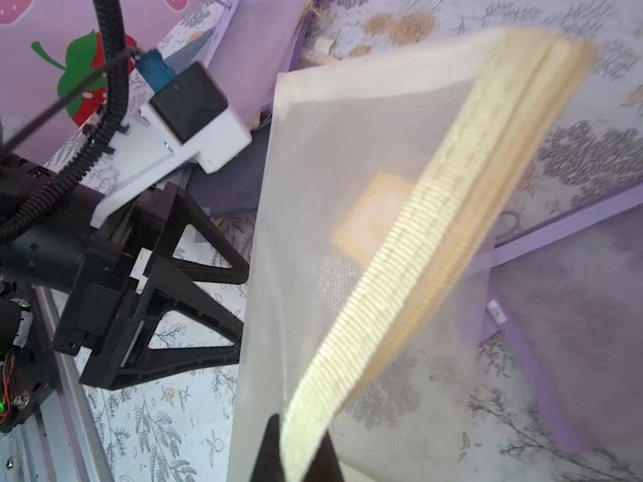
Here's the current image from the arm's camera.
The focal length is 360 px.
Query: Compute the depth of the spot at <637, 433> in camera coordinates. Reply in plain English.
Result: The spot at <637, 433> appears at a camera distance of 0.205m.
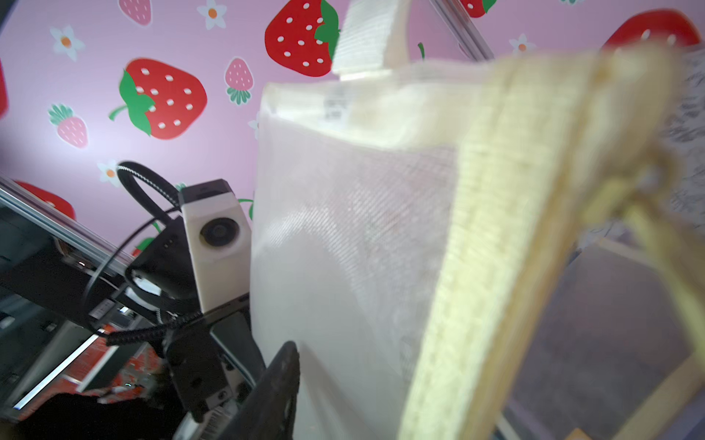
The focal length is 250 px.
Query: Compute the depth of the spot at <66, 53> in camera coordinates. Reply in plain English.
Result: The spot at <66, 53> appears at a camera distance of 0.553m.
